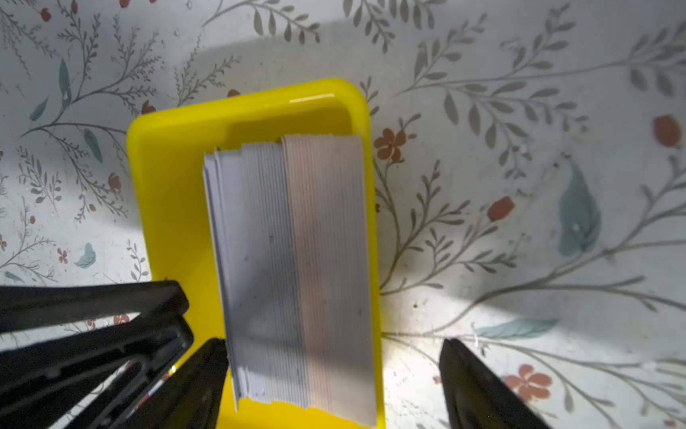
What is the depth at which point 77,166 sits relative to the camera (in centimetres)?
17.3

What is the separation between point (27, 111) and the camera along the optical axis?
0.178 metres

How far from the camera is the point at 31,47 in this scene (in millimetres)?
165

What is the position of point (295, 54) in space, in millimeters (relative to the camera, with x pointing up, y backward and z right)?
(66, -115, -21)

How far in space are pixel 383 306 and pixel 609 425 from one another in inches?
3.60

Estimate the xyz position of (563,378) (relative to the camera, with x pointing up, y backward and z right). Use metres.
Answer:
(-0.059, -0.109, 0.085)

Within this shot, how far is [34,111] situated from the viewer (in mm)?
176

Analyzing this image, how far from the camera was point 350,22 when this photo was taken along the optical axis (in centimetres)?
10.5

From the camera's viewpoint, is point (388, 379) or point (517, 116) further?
point (388, 379)

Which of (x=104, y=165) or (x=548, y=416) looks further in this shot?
(x=104, y=165)

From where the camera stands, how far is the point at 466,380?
0.082 meters

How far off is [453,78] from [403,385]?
0.127 metres

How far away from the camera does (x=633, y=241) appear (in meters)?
0.094

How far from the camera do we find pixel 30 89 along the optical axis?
173mm

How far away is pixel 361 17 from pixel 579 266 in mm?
119

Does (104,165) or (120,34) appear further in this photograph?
(104,165)

